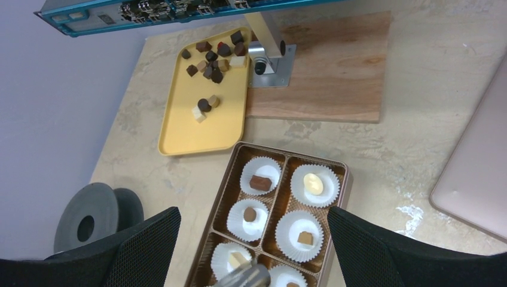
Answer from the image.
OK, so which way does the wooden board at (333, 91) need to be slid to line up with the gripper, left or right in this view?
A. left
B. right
A
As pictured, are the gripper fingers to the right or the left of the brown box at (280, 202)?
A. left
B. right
A
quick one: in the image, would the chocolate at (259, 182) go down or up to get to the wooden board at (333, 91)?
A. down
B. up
B
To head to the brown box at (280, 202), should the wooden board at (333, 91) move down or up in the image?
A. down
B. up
A
